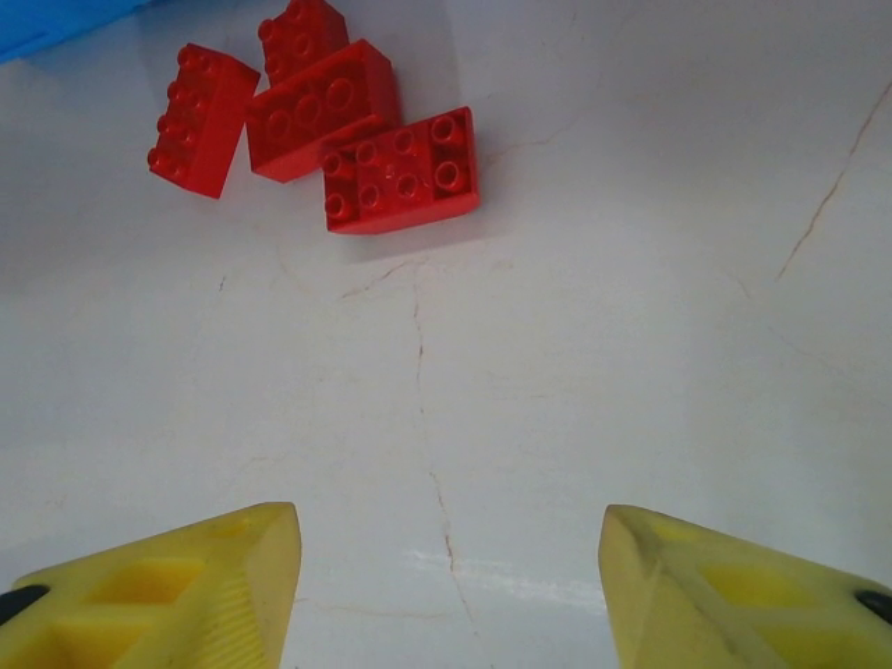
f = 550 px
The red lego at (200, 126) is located 23 centimetres from the end effector's fingertips.
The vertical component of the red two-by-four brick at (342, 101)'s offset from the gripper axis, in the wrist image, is 6 centimetres up.
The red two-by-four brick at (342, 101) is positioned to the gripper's left.
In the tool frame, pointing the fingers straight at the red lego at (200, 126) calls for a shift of 11 centimetres left and 5 centimetres up.
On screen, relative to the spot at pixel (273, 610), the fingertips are higher.
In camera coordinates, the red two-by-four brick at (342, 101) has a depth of 21 centimetres.
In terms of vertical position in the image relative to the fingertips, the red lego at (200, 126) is further up.
